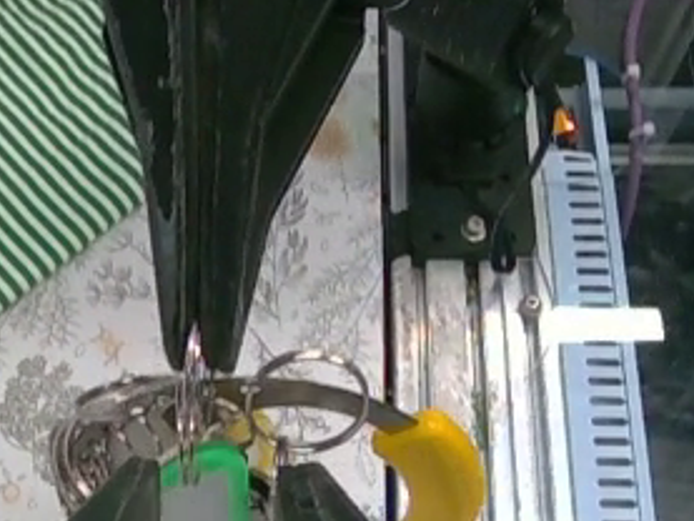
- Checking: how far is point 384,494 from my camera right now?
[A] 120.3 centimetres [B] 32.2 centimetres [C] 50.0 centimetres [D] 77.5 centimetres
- C
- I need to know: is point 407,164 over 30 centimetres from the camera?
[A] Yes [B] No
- A
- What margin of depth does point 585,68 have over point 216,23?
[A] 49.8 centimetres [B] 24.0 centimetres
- A
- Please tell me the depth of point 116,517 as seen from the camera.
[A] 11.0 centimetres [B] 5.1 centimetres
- A
